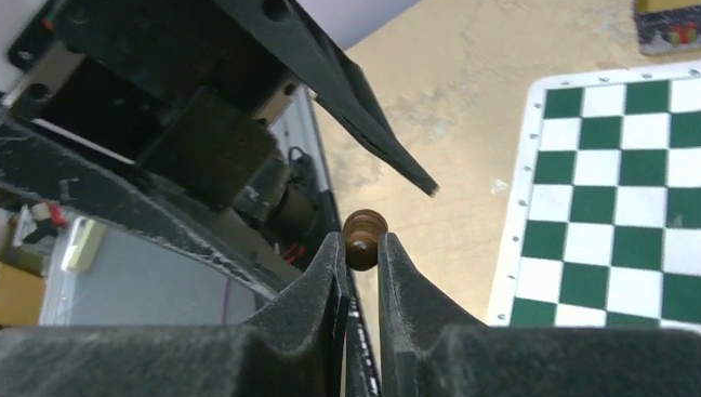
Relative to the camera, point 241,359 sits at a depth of 34 mm.
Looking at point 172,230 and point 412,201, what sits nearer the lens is point 172,230.
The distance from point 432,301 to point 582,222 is 368 mm.
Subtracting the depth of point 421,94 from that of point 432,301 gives -491 mm.
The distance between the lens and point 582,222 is 405 mm.
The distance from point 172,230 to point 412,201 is 377 mm.
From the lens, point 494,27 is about 562 mm away.
